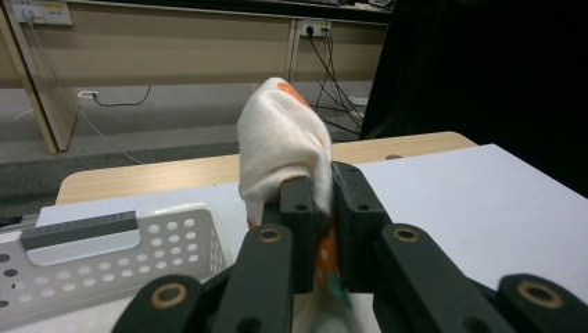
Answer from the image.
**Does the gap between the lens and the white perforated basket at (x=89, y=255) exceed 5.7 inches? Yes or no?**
yes

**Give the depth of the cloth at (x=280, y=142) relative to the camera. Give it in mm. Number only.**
97

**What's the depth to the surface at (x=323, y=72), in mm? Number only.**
1805

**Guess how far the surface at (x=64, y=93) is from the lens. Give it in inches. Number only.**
58

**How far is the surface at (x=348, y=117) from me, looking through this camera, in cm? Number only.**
218

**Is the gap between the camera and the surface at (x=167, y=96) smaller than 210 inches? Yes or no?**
yes

